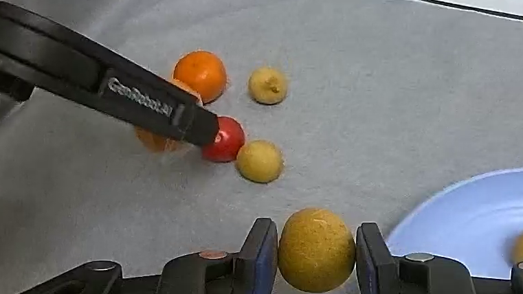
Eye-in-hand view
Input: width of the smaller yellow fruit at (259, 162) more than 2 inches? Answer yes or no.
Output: no
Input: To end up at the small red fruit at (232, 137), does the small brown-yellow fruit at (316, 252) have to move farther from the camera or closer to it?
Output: farther
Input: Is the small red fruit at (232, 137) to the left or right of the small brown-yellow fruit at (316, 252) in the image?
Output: left
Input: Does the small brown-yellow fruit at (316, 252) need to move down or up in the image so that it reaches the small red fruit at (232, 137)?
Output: up
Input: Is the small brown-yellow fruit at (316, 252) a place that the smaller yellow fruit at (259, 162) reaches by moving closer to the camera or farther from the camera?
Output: closer
